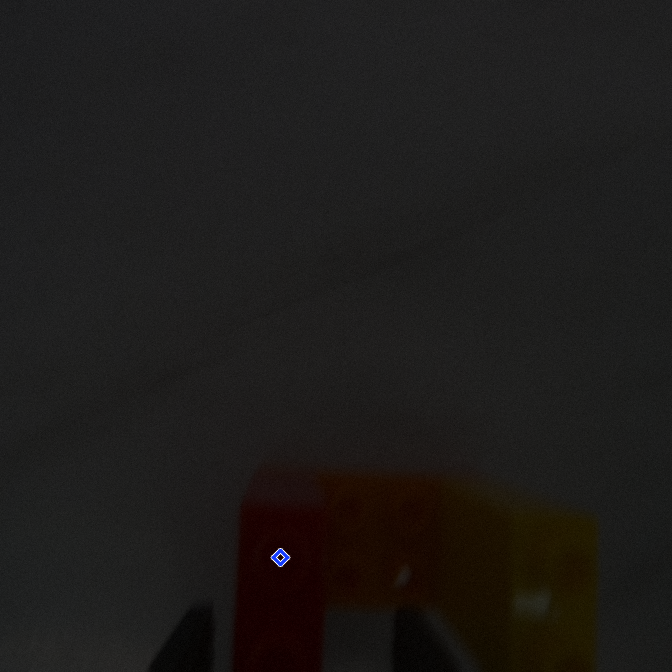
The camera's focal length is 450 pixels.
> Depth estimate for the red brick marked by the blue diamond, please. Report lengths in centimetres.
~7.2 centimetres
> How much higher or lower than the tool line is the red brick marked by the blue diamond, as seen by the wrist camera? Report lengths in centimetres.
up 3.2 centimetres
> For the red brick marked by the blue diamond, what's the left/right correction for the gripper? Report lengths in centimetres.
left 0.4 centimetres
